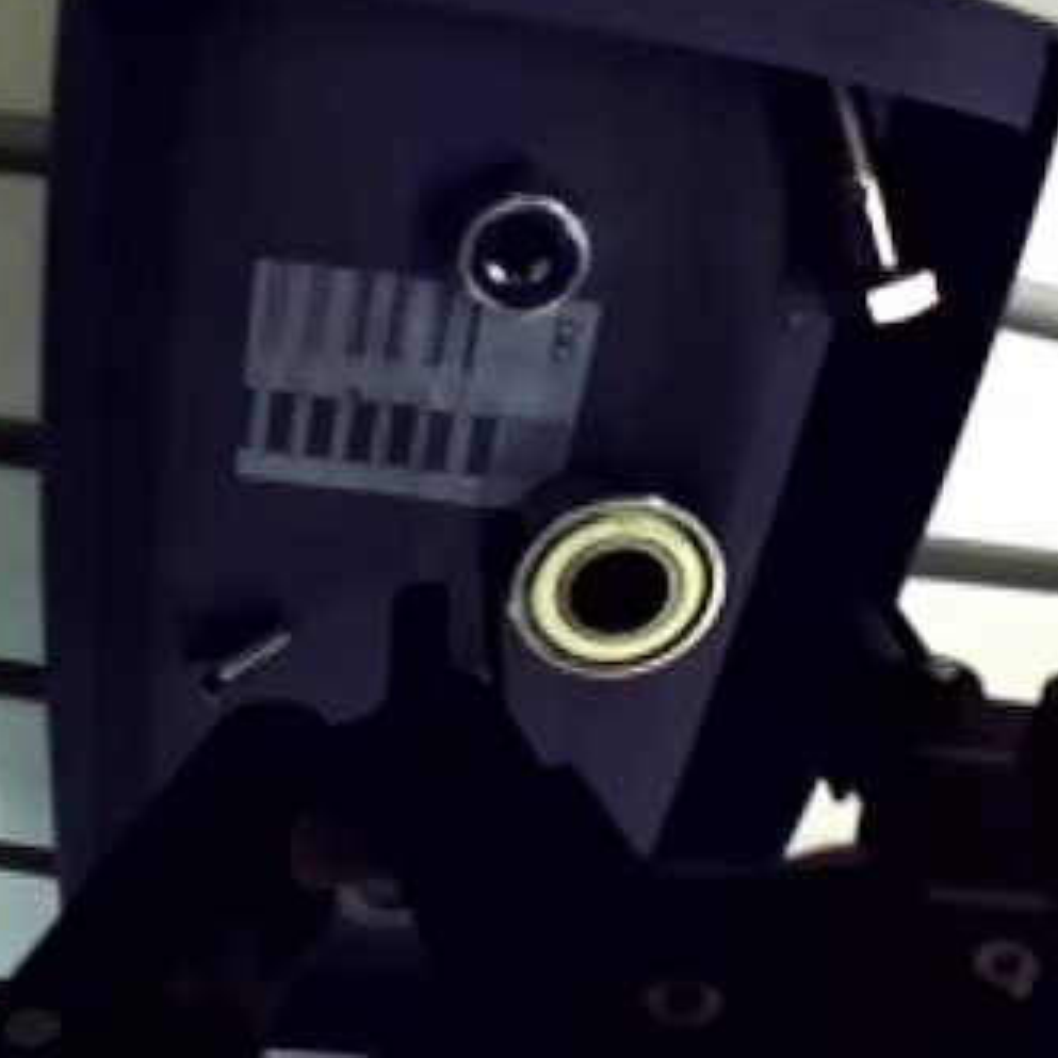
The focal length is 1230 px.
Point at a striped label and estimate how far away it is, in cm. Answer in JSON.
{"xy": [413, 391], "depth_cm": 18.3}
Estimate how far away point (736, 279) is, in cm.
17.5
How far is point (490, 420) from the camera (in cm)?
18.5
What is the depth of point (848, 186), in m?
0.16
